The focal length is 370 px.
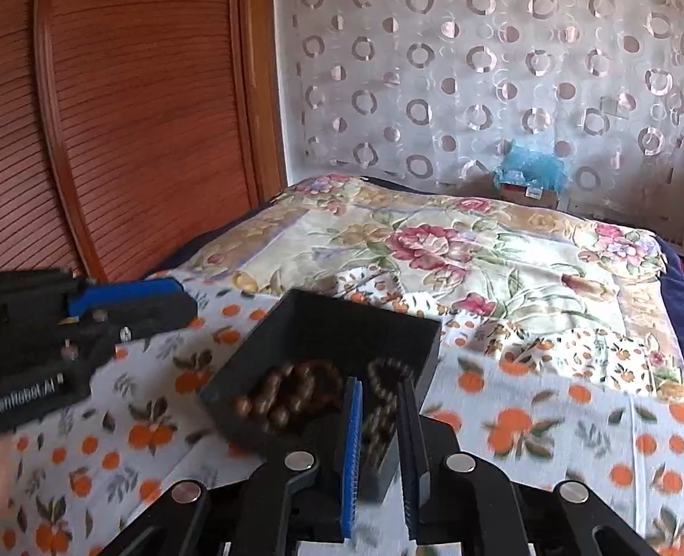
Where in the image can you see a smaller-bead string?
(390, 375)

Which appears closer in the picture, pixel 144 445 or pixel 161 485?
pixel 161 485

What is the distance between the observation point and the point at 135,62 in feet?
2.469

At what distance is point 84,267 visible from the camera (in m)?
0.793

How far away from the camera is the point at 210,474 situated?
0.737 ft

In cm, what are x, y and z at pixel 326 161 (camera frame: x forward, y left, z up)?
(224.1, 10.7, 73.9)

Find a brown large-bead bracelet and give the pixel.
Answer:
(292,385)

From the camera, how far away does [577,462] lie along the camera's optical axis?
0.642 ft

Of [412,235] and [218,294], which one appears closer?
[218,294]

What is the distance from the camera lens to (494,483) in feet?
0.214

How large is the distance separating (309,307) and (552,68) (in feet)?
6.107

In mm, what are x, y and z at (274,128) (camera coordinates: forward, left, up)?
(2173, 444, 949)

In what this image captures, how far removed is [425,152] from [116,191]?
5.277 ft

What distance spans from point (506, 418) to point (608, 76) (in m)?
1.895

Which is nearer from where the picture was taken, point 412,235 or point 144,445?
point 144,445

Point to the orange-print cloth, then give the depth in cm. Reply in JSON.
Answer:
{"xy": [559, 435], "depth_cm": 21.8}

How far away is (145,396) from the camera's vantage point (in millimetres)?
289

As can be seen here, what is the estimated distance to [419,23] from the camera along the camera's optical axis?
155.5 cm

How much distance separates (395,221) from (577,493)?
1.187 metres

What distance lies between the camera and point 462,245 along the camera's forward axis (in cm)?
104.6

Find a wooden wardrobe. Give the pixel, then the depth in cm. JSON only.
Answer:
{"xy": [113, 108], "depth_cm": 74.9}

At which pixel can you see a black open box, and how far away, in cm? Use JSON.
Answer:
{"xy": [321, 325], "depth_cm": 30.4}
